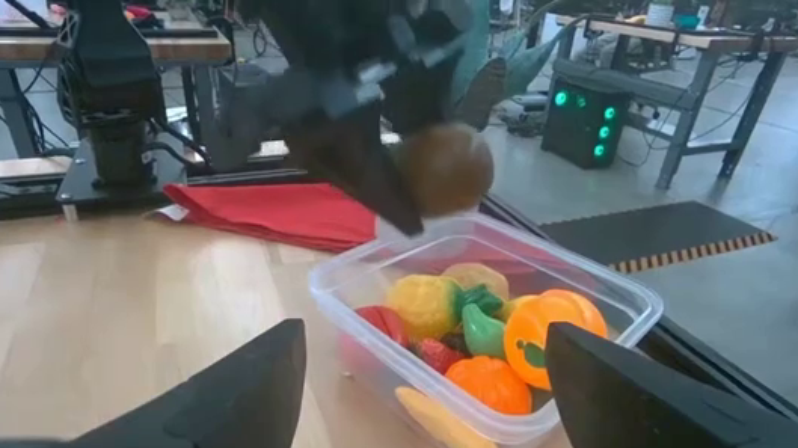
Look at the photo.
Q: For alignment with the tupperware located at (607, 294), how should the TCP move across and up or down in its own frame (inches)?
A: Move the gripper 5.7 inches to the right and 3.1 inches down.
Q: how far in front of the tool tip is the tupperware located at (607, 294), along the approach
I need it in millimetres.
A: Roughly 208 millimetres.
